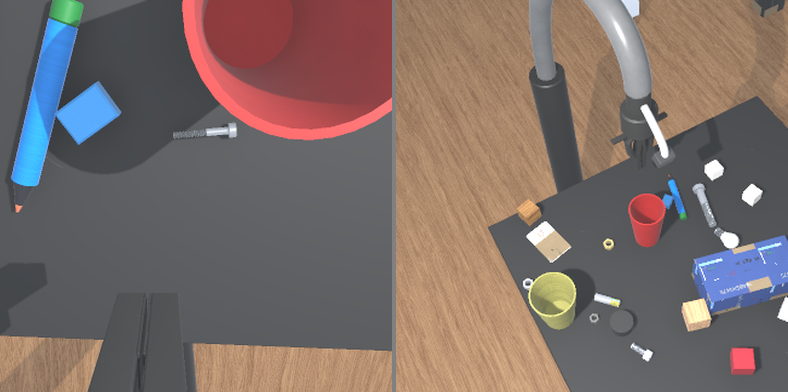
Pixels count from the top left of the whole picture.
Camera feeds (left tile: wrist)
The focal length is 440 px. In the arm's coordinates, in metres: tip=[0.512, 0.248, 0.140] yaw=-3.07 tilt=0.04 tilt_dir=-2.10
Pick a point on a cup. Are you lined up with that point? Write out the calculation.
Cup: at (315, 59)
Spot straight below the gripper: (156, 198)
Offset right in the picture ~ 0.067 m
Offset up in the picture ~ 0.075 m
Picture right, in the arm's axes = (cos(yaw), sin(yaw)) = (cos(-3.07), sin(-3.07)) = (-0.997, -0.072)
Picture up, in the arm's axes = (-sin(yaw), cos(yaw)) = (0.072, -0.997)
Move = offset right * picture right + offset up * picture up = 0.067 * (-0.997, -0.072) + 0.075 * (0.072, -0.997) = (-0.061, -0.080) m
Goal = tip + move = (0.512, 0.248) + (-0.061, -0.080) = (0.451, 0.168) m
Length of the move = sqrt((-0.061)**2 + (-0.080)**2) = 0.101 m
Lined up (within 0.02 m)? 0.101 >= 0.02, so no
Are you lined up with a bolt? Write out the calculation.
Bolt: at (209, 132)
Spot straight below the gripper: (156, 198)
Offset right in the picture ~ 0.028 m
Offset up in the picture ~ 0.038 m
Picture right, in the arm's axes = (cos(yaw), sin(yaw)) = (cos(-3.07), sin(-3.07)) = (-0.997, -0.072)
Picture up, in the arm's axes = (-sin(yaw), cos(yaw)) = (0.072, -0.997)
Move = offset right * picture right + offset up * picture up = 0.028 * (-0.997, -0.072) + 0.038 * (0.072, -0.997) = (-0.025, -0.040) m
Goal = tip + move = (0.512, 0.248) + (-0.025, -0.040) = (0.487, 0.208) m
Length of the move = sqrt((-0.025)**2 + (-0.040)**2) = 0.047 m
Lined up (within 0.02 m)? 0.047 >= 0.02, so no
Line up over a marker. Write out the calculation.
Marker: at (44, 96)
Spot straight below the gripper: (156, 198)
Offset right in the picture ~ -0.053 m
Offset up in the picture ~ 0.058 m
Picture right, in the arm's axes = (cos(yaw), sin(yaw)) = (cos(-3.07), sin(-3.07)) = (-0.997, -0.072)
Picture up, in the arm's axes = (-sin(yaw), cos(yaw)) = (0.072, -0.997)
Move = offset right * picture right + offset up * picture up = -0.053 * (-0.997, -0.072) + 0.058 * (0.072, -0.997) = (0.057, -0.054) m
Goal = tip + move = (0.512, 0.248) + (0.057, -0.054) = (0.569, 0.194) m
Length of the move = sqrt(0.057**2 + (-0.054)**2) = 0.079 m
Lined up before moving (within 0.02 m)? 0.079 >= 0.02, so no
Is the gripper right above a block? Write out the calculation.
Block: at (88, 112)
Spot straight below the gripper: (156, 198)
Offset right in the picture ~ -0.032 m
Offset up in the picture ~ 0.050 m
Picture right, in the arm's axes = (cos(yaw), sin(yaw)) = (cos(-3.07), sin(-3.07)) = (-0.997, -0.072)
Picture up, in the arm's axes = (-sin(yaw), cos(yaw)) = (0.072, -0.997)
Move = offset right * picture right + offset up * picture up = -0.032 * (-0.997, -0.072) + 0.050 * (0.072, -0.997) = (0.036, -0.048) m
Goal = tip + move = (0.512, 0.248) + (0.036, -0.048) = (0.548, 0.200) m
Length of the move = sqrt(0.036**2 + (-0.048)**2) = 0.060 m
Lined up (within 0.02 m)? 0.060 >= 0.02, so no
